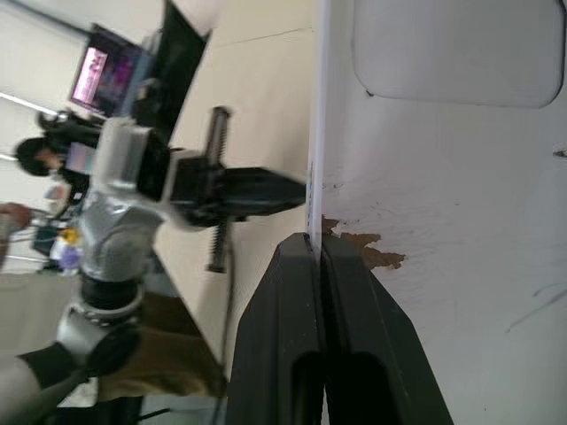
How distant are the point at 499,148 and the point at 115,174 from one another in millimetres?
190

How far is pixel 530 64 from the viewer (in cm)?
12.5

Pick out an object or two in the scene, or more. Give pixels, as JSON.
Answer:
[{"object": "person", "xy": [39, 160]}]

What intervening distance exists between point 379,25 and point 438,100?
0.105 feet

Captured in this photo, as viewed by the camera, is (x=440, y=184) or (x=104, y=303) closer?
(x=440, y=184)

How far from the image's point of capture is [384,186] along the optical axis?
0.359ft

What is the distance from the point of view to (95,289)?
0.318 metres

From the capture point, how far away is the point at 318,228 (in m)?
0.089

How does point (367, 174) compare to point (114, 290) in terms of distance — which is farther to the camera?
point (114, 290)

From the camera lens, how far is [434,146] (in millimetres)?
113

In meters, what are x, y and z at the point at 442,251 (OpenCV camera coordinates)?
(0.052, 0.012, 0.111)

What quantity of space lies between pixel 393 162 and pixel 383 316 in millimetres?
60

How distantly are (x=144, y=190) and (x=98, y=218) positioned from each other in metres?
0.107

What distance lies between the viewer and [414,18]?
0.117 metres

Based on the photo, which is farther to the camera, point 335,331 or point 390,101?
point 390,101

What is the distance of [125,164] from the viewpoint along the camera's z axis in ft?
0.671

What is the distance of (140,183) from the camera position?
21.0cm

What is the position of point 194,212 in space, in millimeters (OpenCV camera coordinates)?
(-58, 1, 242)
